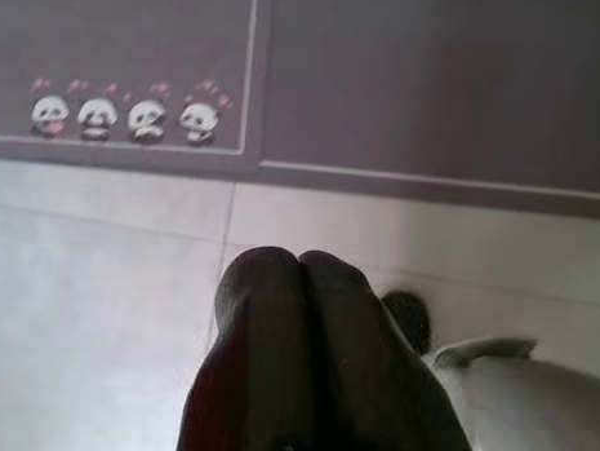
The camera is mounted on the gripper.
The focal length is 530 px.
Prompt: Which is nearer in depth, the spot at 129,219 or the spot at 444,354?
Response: the spot at 444,354

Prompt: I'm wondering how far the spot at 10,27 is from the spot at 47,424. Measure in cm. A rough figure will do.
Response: 53 centimeters

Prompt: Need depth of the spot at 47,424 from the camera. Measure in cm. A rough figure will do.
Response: 67 centimeters

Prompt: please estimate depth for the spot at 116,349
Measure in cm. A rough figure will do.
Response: 66 centimeters

